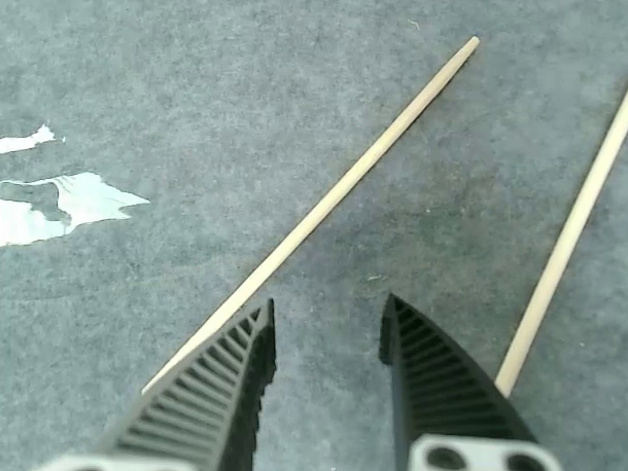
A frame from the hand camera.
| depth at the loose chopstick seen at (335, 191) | 15.7 centimetres |
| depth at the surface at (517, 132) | 15.8 centimetres |
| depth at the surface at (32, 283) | 16.5 centimetres |
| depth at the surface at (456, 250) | 15.9 centimetres |
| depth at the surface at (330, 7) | 15.7 centimetres |
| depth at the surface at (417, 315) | 11.9 centimetres |
